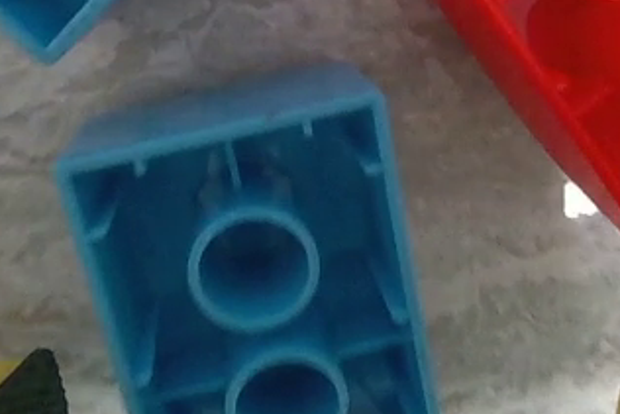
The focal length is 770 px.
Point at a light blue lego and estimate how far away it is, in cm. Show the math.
Pixel: (236, 212)
Endpoints: (119, 375), (420, 317)
Span in pixels = sqrt((420 - 119)^2 + (375 - 317)^2) = 307 px
True span: about 3.1 cm
Depth = focal length * true span / span in pixels = 770 * 3.1 / 307 = 7.8 cm
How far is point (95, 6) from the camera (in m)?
0.07
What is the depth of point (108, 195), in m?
0.08
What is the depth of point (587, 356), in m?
0.11
